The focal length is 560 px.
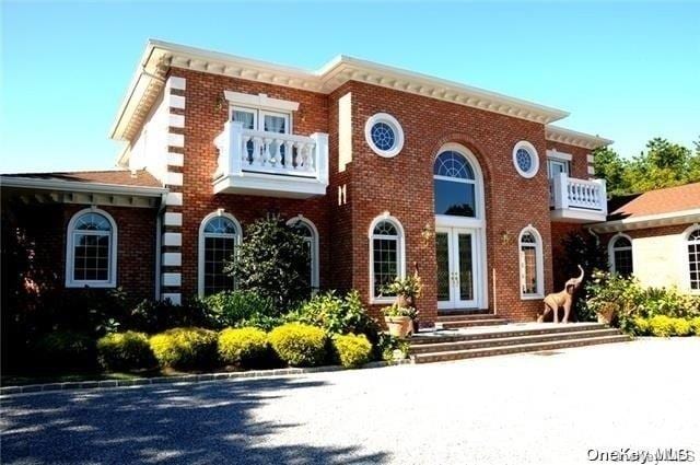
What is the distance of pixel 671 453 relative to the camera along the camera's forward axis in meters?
5.40

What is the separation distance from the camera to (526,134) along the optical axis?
18406 millimetres

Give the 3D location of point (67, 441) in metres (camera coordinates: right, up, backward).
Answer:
(-3.00, -2.21, -5.94)

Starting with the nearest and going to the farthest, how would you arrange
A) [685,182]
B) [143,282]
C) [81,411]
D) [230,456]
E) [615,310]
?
[230,456]
[81,411]
[143,282]
[615,310]
[685,182]

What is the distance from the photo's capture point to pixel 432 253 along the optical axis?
622 inches

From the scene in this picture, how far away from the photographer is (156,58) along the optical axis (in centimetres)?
1360

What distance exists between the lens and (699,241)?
18.4 metres

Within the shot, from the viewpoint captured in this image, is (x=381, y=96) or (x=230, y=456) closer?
(x=230, y=456)

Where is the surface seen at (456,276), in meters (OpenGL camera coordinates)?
(3.19, -1.31, -16.77)

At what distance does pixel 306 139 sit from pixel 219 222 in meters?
3.00

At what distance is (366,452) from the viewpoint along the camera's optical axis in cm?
552

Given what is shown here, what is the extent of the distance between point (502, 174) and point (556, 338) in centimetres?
540

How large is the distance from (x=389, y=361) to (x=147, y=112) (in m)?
10.3

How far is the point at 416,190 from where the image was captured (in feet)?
51.4

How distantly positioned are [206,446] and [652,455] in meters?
4.39

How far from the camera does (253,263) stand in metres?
13.0

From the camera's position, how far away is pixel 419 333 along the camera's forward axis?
46.1 ft

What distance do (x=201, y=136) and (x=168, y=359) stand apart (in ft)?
19.6

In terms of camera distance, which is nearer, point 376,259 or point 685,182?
point 376,259

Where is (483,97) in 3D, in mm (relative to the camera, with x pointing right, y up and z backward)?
(4052, 4069, -16953)

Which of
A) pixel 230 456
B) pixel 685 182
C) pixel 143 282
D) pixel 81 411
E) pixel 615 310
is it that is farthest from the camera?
pixel 685 182

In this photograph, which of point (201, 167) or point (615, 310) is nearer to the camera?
point (201, 167)

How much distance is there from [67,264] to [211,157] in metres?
4.15
